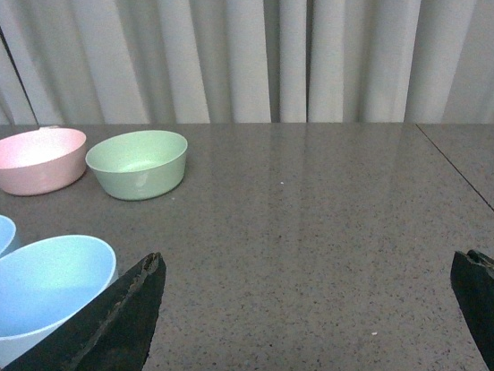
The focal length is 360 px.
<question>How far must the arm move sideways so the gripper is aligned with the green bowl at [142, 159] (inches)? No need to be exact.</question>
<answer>7 in to the left.</answer>
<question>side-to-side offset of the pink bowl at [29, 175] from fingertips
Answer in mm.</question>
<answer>281 mm to the left.</answer>
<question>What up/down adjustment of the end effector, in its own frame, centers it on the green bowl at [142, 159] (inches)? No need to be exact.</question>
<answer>6 in down.</answer>
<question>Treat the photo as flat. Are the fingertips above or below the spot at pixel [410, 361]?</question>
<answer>Above.</answer>
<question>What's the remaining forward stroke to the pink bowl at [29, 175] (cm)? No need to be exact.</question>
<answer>27 cm.</answer>
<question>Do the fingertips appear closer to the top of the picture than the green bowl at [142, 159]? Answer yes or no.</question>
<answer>No.</answer>
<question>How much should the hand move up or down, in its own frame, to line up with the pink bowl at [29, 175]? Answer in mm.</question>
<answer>126 mm down.</answer>
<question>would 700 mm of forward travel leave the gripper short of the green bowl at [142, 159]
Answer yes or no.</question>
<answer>No.</answer>
